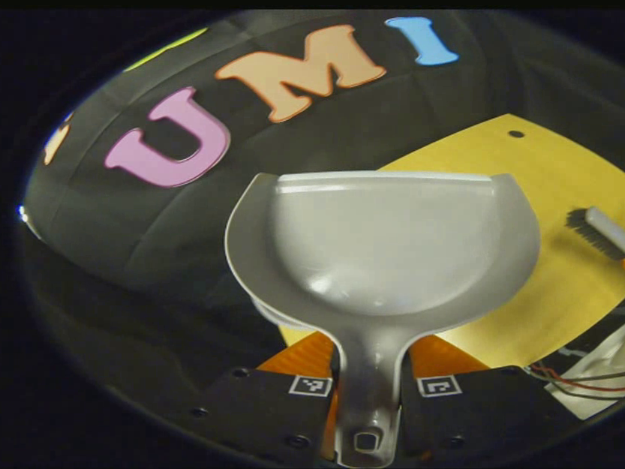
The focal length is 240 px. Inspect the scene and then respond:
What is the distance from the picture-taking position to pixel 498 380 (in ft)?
0.158

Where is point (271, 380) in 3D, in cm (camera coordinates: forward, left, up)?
(7.2, 1.9, -6.0)

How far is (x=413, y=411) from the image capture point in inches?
1.89

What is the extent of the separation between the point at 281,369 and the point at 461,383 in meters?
0.073

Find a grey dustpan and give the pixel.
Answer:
(380, 247)

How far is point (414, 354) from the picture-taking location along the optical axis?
3.49 inches

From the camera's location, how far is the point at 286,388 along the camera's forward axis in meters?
0.067

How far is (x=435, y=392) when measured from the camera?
54 mm

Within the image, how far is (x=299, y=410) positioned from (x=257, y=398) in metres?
0.016

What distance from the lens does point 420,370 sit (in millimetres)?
75

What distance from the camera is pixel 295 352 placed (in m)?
0.102

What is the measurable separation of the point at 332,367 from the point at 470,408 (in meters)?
0.061

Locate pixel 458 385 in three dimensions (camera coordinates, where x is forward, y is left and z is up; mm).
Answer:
(54, -46, -60)

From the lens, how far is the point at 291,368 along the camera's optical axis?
0.289 feet
